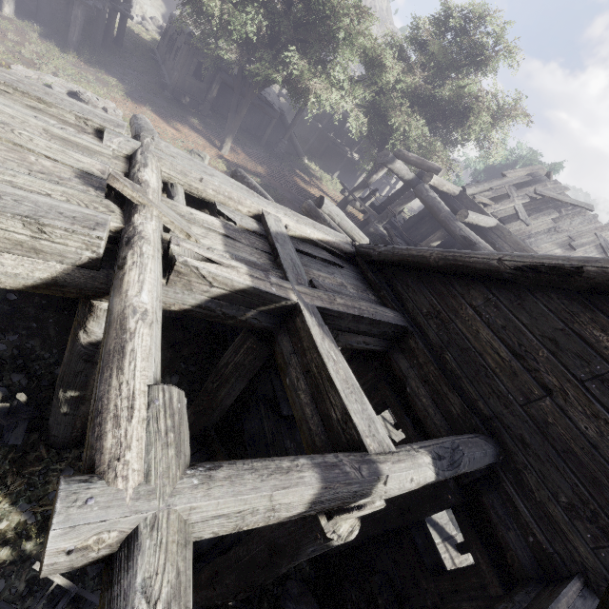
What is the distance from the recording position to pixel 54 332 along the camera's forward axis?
5.66 meters

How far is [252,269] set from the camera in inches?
150

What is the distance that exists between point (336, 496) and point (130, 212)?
3304 millimetres

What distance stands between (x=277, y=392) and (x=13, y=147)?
546 centimetres

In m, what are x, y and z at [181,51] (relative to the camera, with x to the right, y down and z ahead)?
(-7.19, -14.74, 17.77)

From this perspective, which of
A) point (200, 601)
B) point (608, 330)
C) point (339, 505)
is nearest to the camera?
point (339, 505)

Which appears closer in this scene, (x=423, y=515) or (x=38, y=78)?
(x=423, y=515)

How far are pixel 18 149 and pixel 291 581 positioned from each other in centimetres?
799

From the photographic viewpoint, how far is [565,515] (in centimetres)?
348

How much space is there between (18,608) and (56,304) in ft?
14.7

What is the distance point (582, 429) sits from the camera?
353cm

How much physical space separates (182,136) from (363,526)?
17.5 m

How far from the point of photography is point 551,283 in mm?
4008

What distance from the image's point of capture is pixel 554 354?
3.89m

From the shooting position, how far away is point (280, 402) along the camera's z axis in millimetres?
6410

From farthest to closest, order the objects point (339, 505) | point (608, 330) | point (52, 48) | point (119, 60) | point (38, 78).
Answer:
point (119, 60) → point (52, 48) → point (38, 78) → point (608, 330) → point (339, 505)

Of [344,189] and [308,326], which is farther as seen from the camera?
[344,189]

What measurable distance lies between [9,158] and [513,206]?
1609 cm

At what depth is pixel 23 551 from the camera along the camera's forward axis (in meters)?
4.20

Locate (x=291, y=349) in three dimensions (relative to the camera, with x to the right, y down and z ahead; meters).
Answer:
(-0.16, 0.57, 3.86)

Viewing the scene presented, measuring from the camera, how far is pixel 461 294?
4.99m

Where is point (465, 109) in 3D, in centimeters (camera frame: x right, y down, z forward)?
(888, -1071, 1677)
